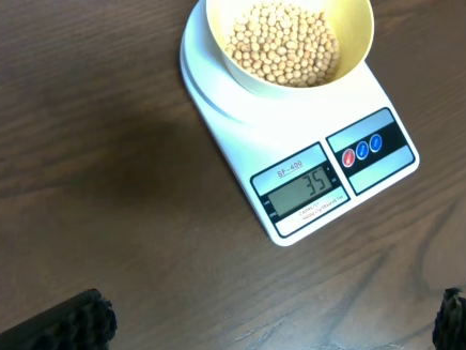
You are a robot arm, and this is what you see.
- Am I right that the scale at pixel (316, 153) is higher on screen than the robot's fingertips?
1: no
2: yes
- 2
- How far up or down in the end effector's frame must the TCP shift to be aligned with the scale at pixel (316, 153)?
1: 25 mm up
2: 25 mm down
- 2
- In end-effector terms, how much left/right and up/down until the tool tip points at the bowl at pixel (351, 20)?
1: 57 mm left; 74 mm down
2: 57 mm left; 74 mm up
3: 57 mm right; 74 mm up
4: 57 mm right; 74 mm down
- 3
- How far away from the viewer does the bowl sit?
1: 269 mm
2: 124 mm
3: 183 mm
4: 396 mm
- 1
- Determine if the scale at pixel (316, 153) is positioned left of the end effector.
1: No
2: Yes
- 1
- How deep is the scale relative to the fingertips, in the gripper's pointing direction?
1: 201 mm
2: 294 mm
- 1
